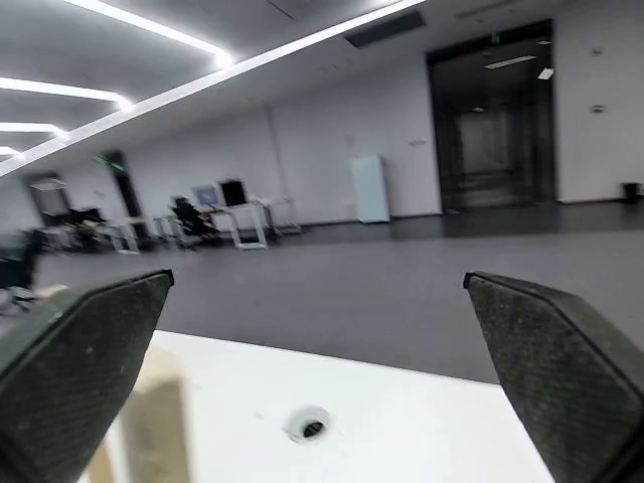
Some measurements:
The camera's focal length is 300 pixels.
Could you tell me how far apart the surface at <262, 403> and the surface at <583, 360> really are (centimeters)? Looks like 41.5 cm.
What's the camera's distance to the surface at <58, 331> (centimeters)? About 6.3 cm from the camera.
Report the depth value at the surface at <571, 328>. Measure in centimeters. It's about 6.4 cm away.
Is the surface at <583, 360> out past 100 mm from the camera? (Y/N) N
